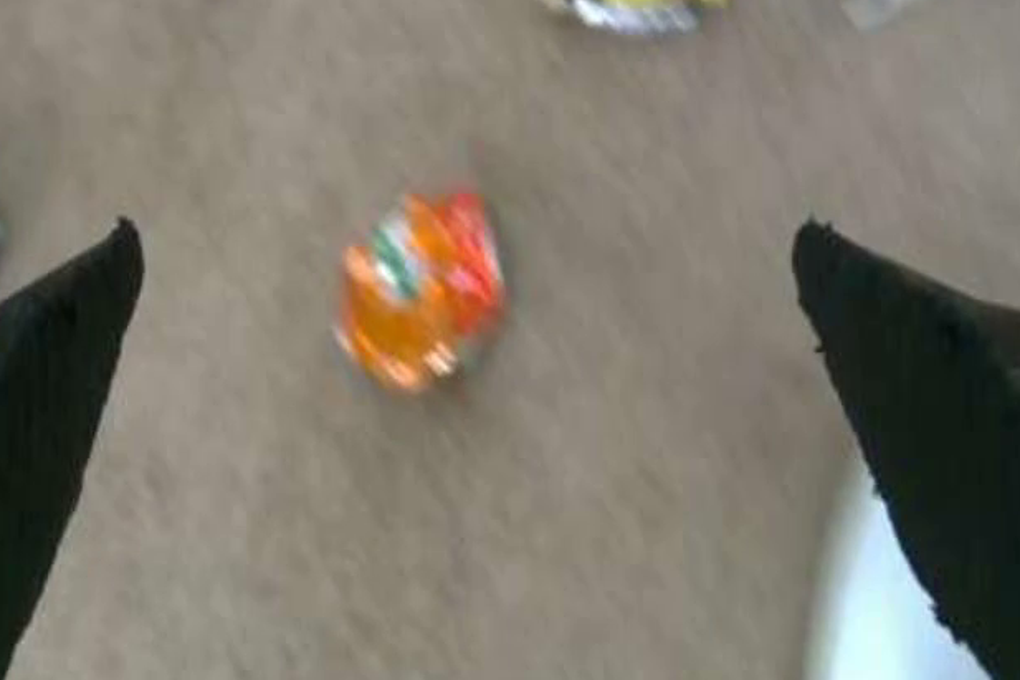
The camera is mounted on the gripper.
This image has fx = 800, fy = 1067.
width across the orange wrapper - 9.0 centimeters
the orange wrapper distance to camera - 43.1 centimeters
